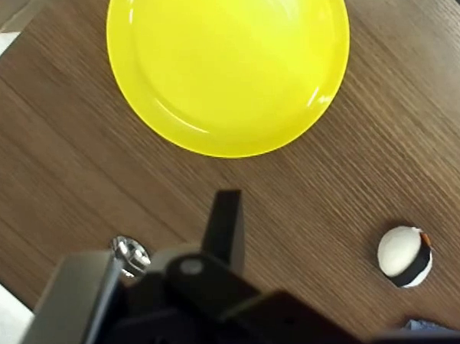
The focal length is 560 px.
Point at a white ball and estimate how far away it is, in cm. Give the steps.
Location: (402, 256)
Endpoints: (405, 225), (405, 287)
Size in the image = 287 - 225 = 62 px
Actual size ~ 5.0 cm
Depth = focal length * actual size / size in the image = 560 * 5.0 / 62 = 45.2 cm
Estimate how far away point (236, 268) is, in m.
0.13
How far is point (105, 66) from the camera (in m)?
0.46
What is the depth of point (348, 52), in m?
0.45
